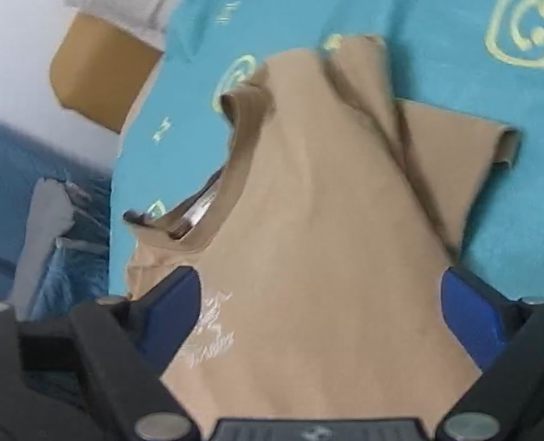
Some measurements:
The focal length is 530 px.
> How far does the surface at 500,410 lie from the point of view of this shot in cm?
6.2 cm.
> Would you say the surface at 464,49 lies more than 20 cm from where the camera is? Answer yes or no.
Yes.
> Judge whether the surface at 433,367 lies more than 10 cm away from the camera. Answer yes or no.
Yes.
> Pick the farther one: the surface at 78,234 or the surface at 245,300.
The surface at 78,234.
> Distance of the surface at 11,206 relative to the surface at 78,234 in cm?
37.8 cm.
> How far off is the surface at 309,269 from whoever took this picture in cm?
32.9 cm.
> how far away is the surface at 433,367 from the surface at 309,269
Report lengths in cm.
11.4 cm.
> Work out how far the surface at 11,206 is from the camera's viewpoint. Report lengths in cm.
128.2 cm.
